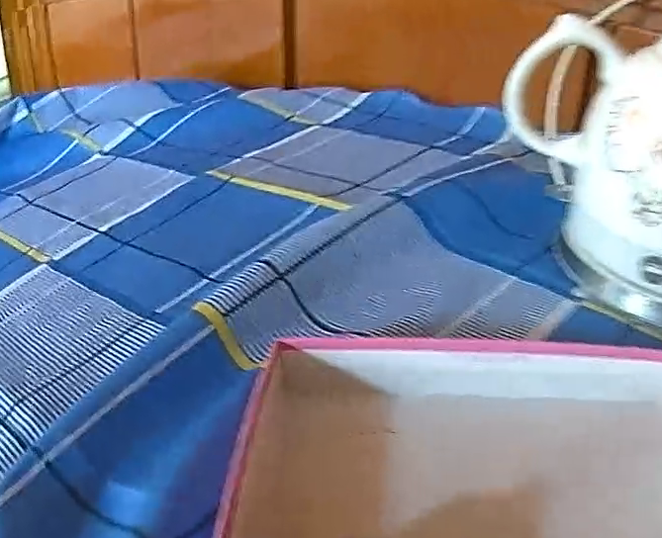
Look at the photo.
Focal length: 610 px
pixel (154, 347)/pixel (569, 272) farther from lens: pixel (569, 272)
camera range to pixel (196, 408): 11 inches
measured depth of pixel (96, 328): 13 inches
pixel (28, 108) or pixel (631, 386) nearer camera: pixel (631, 386)
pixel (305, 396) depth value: 11 inches
